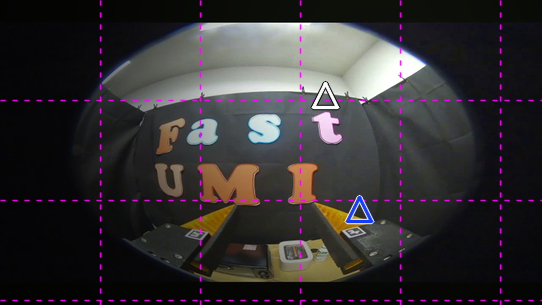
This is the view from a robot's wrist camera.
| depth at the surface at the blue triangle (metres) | 0.719 |
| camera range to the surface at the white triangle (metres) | 0.867 |
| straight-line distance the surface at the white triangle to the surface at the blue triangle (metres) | 0.933 |
